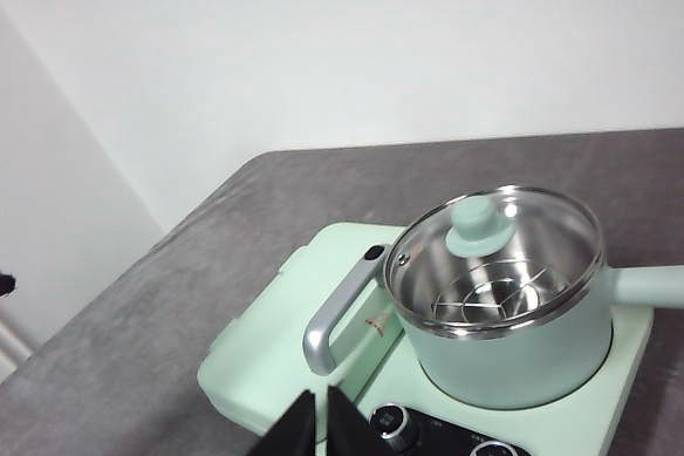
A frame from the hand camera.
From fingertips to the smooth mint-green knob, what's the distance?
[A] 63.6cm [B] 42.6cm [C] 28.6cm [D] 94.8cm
[C]
